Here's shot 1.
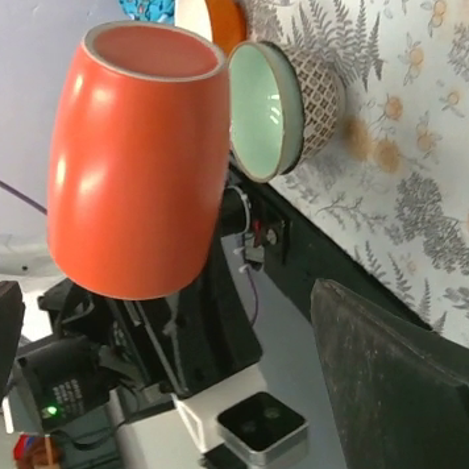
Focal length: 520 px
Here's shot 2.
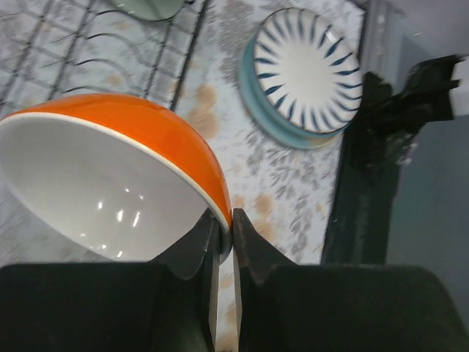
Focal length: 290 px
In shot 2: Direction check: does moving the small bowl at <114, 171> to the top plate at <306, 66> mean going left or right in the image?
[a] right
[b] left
[a]
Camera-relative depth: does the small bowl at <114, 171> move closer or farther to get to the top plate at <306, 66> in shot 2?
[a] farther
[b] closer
[a]
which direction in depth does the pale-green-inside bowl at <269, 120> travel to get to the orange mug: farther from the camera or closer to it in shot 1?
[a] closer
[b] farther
[a]
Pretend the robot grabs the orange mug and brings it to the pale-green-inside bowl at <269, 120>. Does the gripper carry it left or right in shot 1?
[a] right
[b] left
[a]
